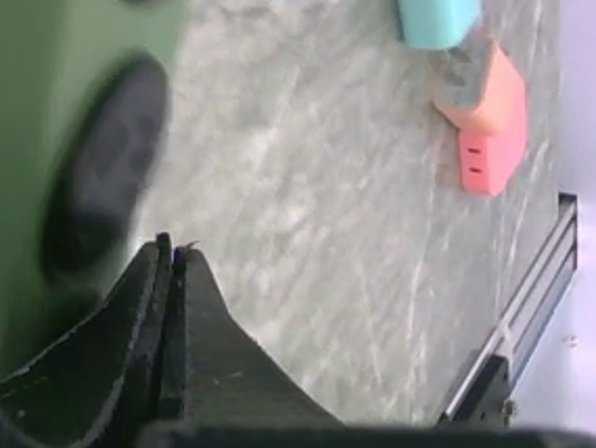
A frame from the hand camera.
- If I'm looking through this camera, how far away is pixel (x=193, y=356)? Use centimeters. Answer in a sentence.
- Pixel (x=193, y=356) sits 9.3 cm from the camera.
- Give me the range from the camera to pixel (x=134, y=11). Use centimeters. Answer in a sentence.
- Relative to the camera, pixel (x=134, y=11) sits at a depth of 10.0 cm.
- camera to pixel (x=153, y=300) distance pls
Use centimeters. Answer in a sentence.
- Pixel (x=153, y=300) is at a depth of 11.3 cm.
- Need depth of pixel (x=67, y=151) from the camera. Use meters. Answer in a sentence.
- Measured from the camera, pixel (x=67, y=151) is 0.102 m away.
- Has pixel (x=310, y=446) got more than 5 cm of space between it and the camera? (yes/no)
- No.
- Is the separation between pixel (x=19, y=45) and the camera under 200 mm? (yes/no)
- Yes.
